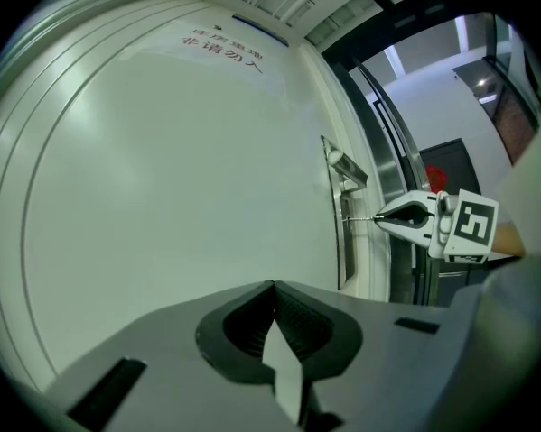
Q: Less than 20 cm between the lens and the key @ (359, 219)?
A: Nope.
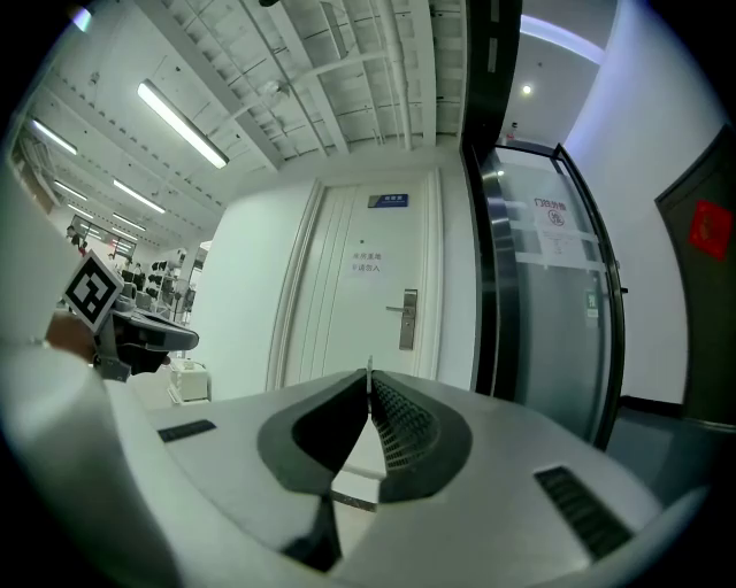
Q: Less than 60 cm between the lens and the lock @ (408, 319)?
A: Nope.
